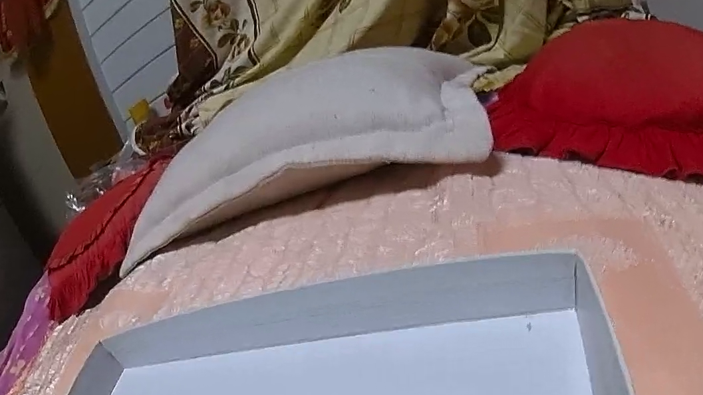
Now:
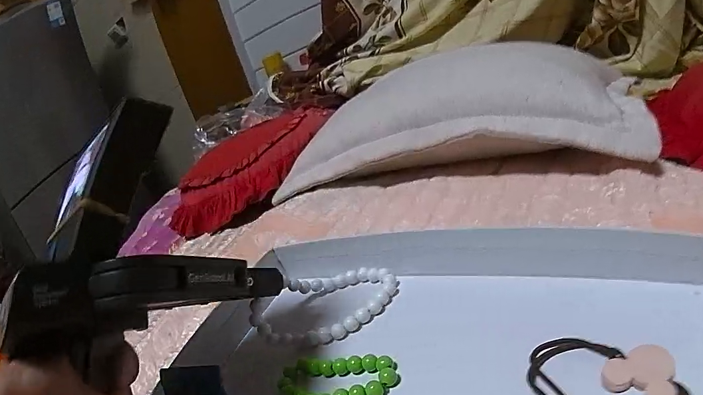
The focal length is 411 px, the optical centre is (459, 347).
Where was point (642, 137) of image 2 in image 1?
[467, 135]
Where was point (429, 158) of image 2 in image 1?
[251, 203]
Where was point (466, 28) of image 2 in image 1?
[317, 45]
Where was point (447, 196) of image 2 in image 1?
[268, 245]
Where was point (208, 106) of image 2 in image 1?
[83, 166]
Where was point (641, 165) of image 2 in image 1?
[471, 168]
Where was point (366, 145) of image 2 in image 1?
[190, 202]
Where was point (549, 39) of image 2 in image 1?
[400, 42]
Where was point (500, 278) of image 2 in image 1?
[298, 347]
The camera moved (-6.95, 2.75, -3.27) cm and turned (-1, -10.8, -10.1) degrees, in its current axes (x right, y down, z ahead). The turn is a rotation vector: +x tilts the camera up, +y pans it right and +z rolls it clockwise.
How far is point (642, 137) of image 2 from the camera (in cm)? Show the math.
Same point in image 1: (467, 135)
Lens distortion: too large to triangulate
Depth ≈ 28.3 cm
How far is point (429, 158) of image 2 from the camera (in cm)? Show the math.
Same point in image 1: (251, 203)
Lens distortion: too large to triangulate
Depth ≈ 38.2 cm
